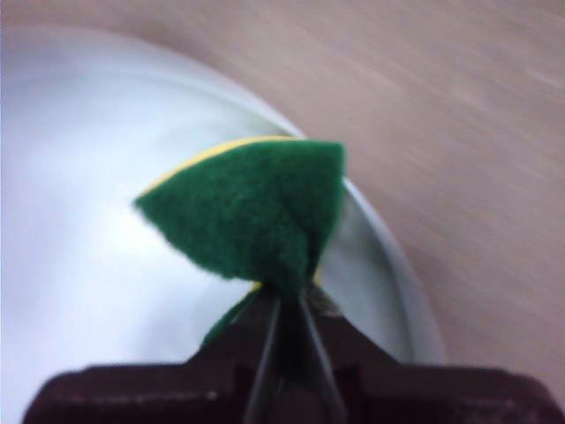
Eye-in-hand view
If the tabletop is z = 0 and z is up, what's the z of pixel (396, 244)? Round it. ~0 cm
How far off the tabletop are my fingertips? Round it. ~15 cm
